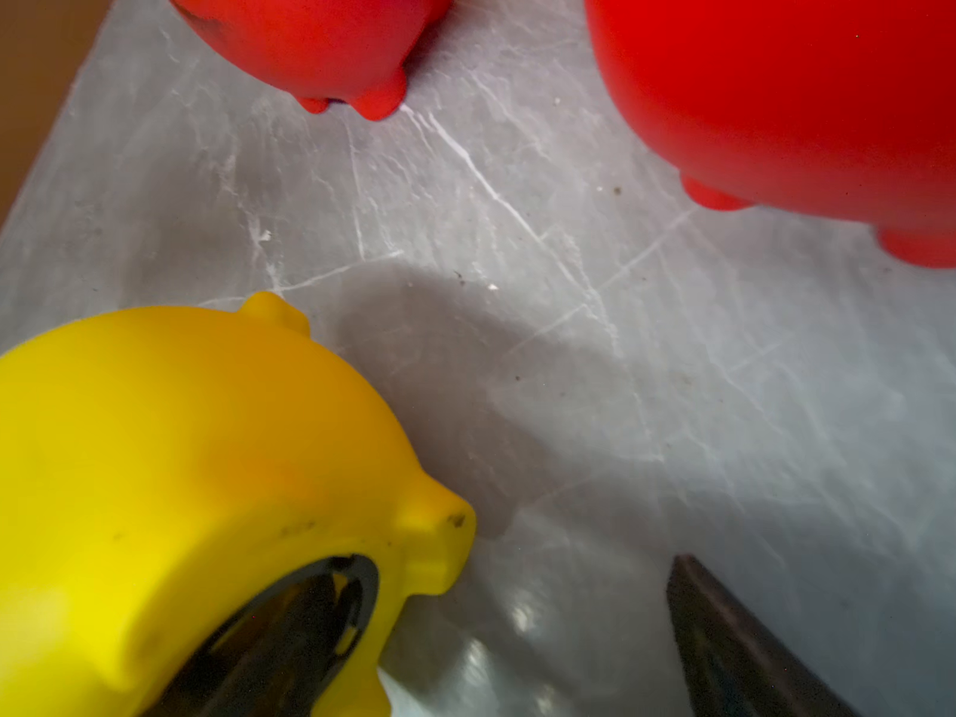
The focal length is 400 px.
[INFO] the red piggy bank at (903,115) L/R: right
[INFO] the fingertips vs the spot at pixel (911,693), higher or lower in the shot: higher
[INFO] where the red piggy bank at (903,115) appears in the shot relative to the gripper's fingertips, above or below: above
